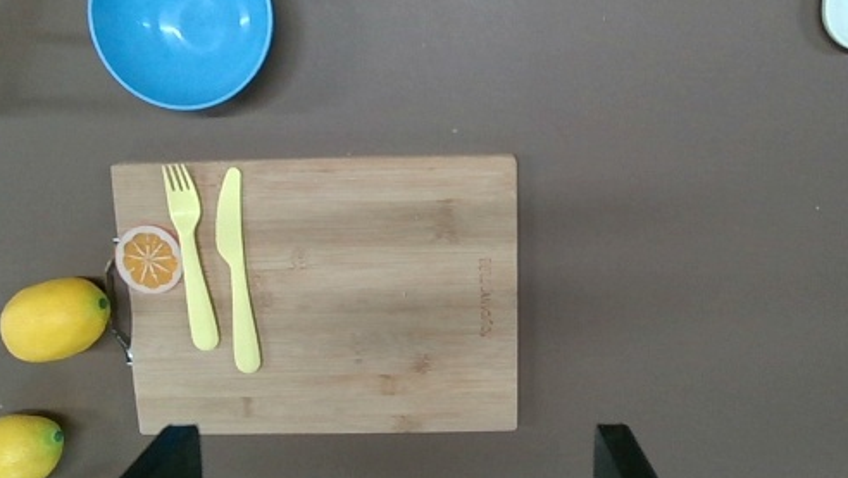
### At the same range, which of the orange slice located at x=147, y=256 or the wooden cutting board located at x=385, y=257 would return fewer points to a depth camera?
(a) the wooden cutting board
(b) the orange slice
b

### If a label said the orange slice located at x=147, y=256 is longer than the wooden cutting board located at x=385, y=257, would the label be inaccurate?
(a) yes
(b) no
a

